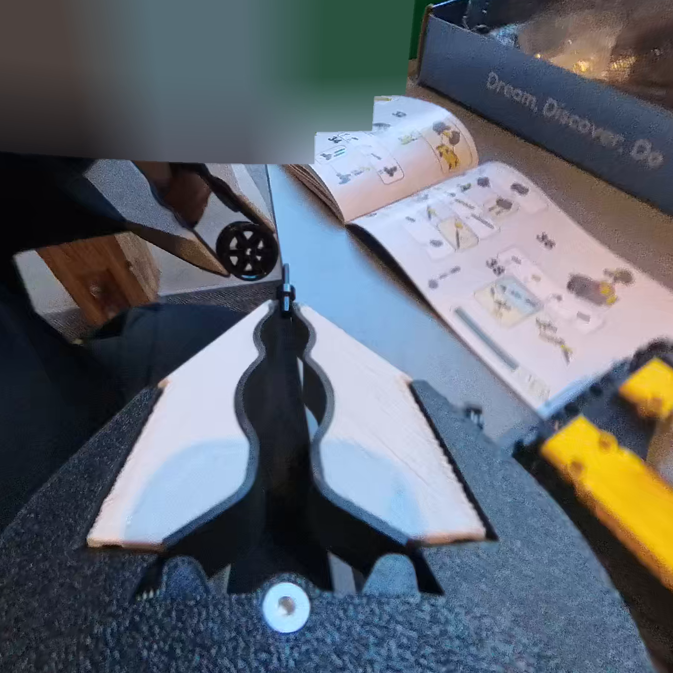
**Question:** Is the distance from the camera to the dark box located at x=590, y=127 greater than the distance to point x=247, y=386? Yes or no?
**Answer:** yes

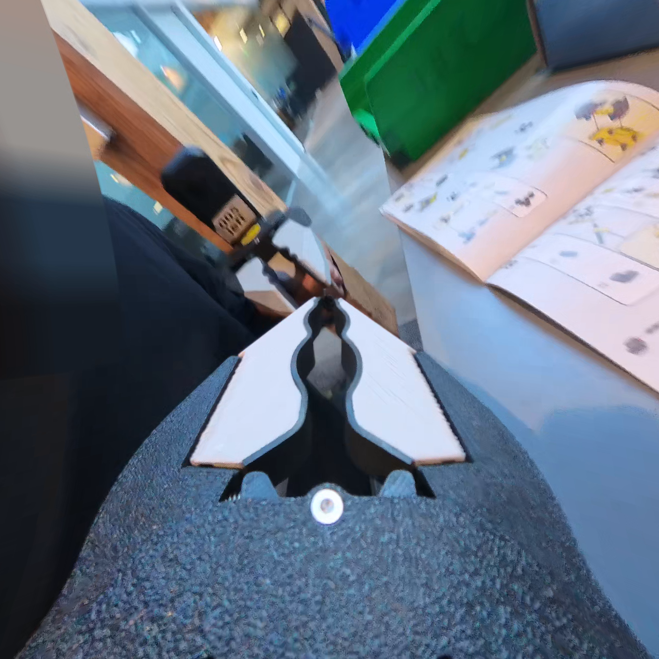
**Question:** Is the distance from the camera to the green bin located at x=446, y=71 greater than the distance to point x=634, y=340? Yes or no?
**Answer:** yes

